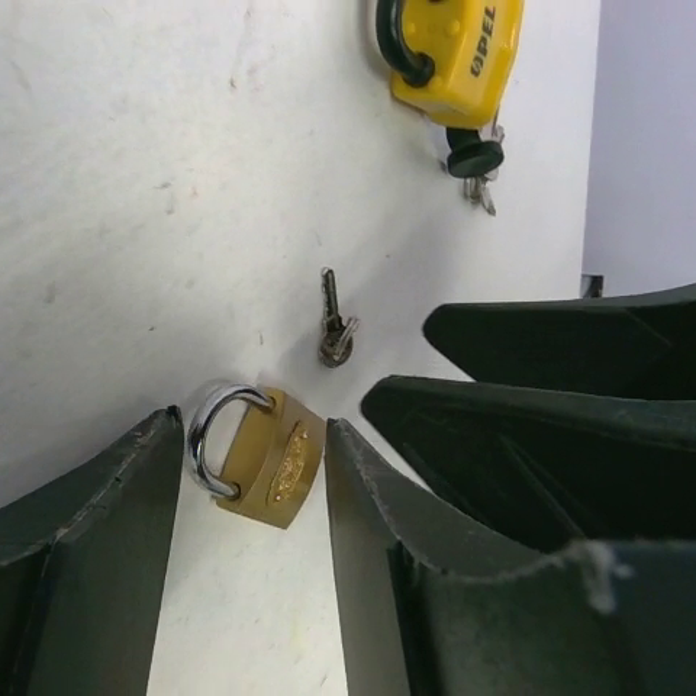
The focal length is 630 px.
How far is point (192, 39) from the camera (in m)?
0.14
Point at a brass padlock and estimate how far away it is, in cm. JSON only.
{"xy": [260, 486], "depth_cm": 17.8}
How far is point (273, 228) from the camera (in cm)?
17.6
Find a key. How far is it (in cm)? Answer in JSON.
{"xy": [341, 326], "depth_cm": 21.2}
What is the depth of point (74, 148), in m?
0.12
